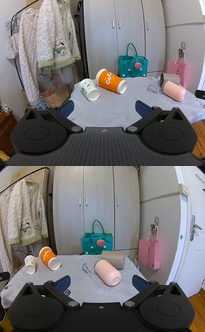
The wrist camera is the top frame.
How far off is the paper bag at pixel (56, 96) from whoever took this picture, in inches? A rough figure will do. Approximately 35 inches.
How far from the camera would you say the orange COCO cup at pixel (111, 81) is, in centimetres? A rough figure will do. It's about 41 centimetres away.
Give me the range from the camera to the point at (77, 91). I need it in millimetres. Around 440 millimetres.
